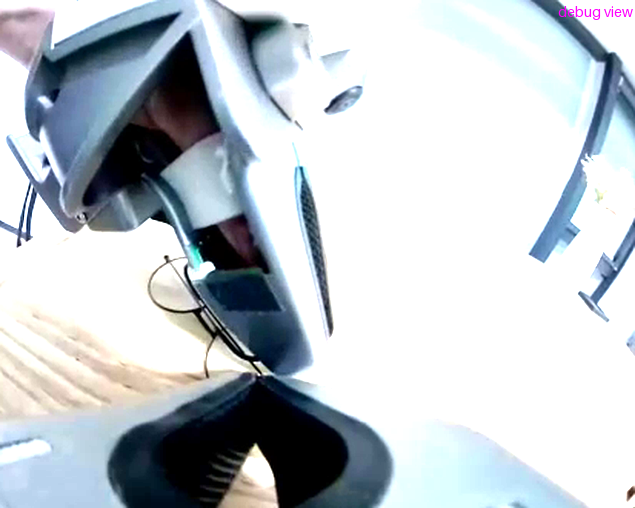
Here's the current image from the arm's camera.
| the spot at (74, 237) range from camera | 0.140 meters |
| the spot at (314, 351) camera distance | 0.106 meters |
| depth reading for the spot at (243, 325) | 0.091 meters |
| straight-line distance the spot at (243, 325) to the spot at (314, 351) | 0.037 meters |
